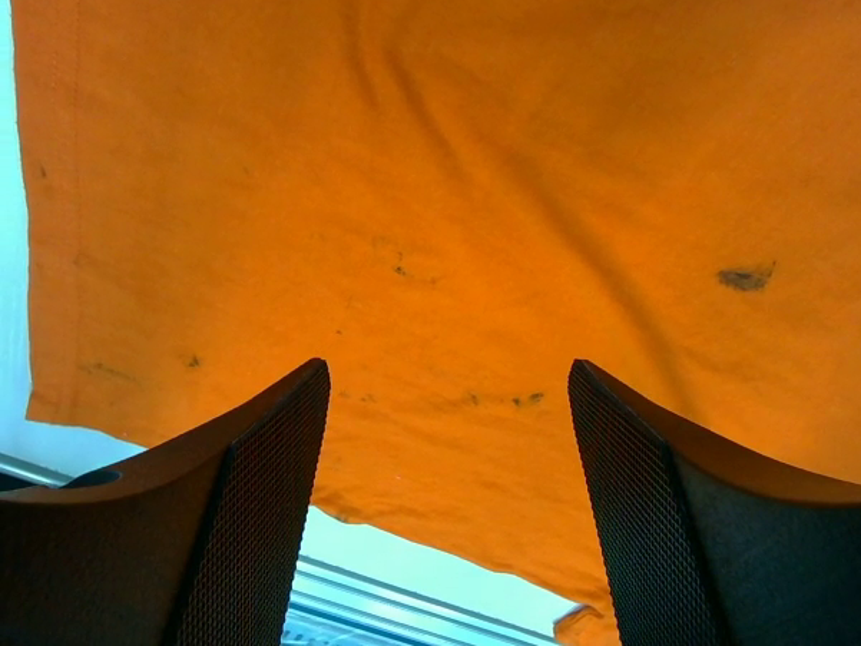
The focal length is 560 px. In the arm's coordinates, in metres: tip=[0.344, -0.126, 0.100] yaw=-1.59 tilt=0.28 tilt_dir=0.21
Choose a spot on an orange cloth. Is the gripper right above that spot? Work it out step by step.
Orange cloth: pixel (447, 176)
Where the gripper would land: (463, 225)
Offset right in the image ≈ -0.005 m
Offset up in the image ≈ 0.020 m
Image right, in the arm's axes = (cos(yaw), sin(yaw)) = (cos(-1.59), sin(-1.59)) = (-0.019, -1.000)
Image up, in the arm's axes = (-sin(yaw), cos(yaw)) = (1.000, -0.019)
Move = offset right · image right + offset up · image up = -0.005 · (-0.019, -1.000) + 0.020 · (1.000, -0.019) = (0.020, 0.005) m
Target = tip + move = (0.344, -0.126) + (0.020, 0.005) = (0.364, -0.121) m
Distance to move = √(0.020² + 0.005²) = 0.021 m
Lined up (within 0.02 m)? 0.021 ≥ 0.02, so no
